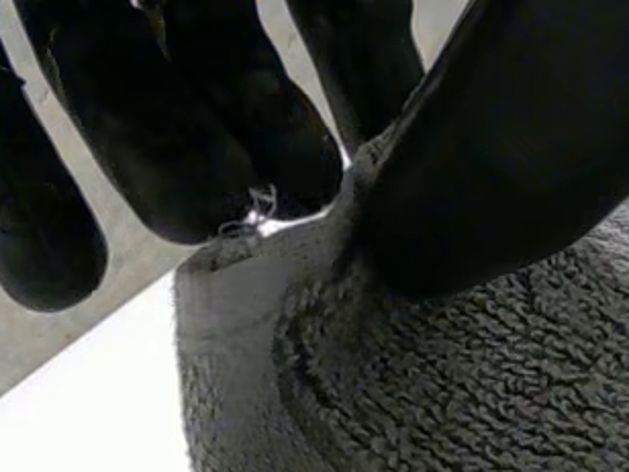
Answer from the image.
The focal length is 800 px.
point (162, 332) depth (inches): 18.9
camera-to-point (125, 391) distance (inches): 16.8
true distance point (9, 307) to point (99, 193) (inches): 3.9
Euclidean distance point (111, 213) to point (162, 332) (inches): 4.8
depth reading for point (280, 48) (inches): 23.7
point (9, 307) depth estimate (inches): 21.4
point (280, 48) to point (125, 391) straight line (inches): 11.5
